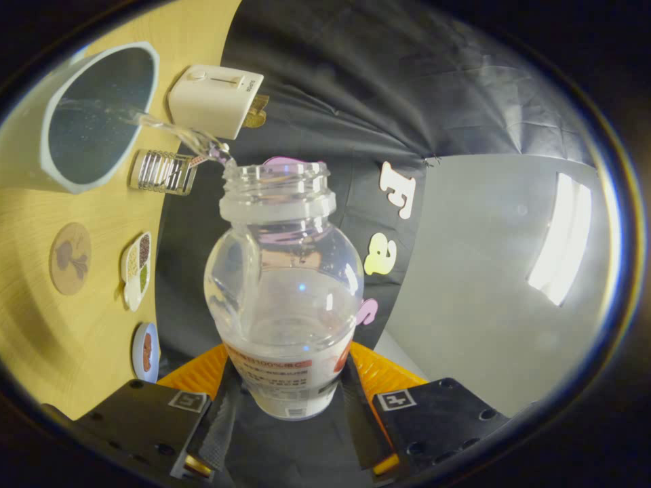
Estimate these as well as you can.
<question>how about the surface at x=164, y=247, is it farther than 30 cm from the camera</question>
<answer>Yes</answer>
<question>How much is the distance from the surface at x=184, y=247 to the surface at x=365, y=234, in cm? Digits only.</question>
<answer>85.3</answer>
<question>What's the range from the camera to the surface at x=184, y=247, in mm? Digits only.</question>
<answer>650</answer>
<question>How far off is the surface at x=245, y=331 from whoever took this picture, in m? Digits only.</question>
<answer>0.072</answer>
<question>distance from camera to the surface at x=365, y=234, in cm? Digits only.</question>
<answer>115.2</answer>
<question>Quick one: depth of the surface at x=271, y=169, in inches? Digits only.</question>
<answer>2.7</answer>
